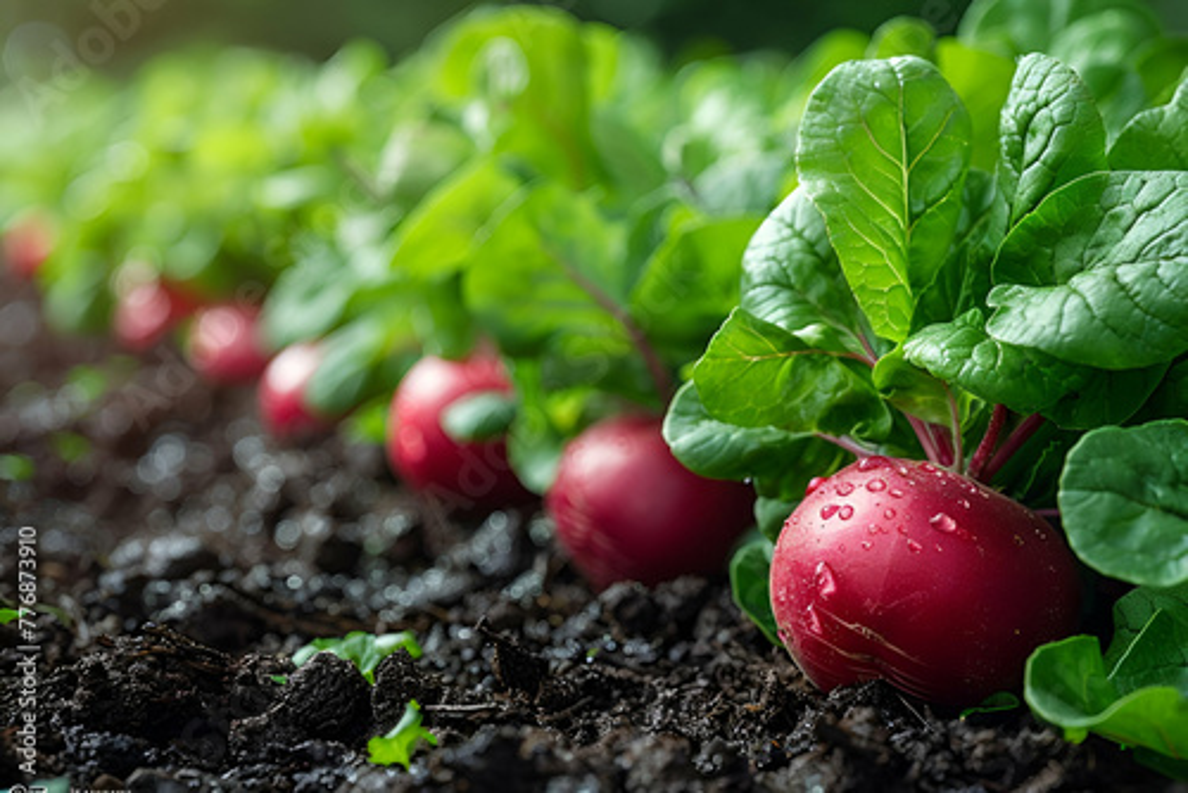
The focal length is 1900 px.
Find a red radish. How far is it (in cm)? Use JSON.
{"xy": [918, 582], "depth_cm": 23.9}
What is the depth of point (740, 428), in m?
0.265
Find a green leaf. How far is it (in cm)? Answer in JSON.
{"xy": [887, 179], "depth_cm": 24.8}
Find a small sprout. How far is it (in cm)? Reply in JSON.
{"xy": [362, 649], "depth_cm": 28.1}
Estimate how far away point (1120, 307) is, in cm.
22.5
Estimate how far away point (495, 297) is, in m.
0.328
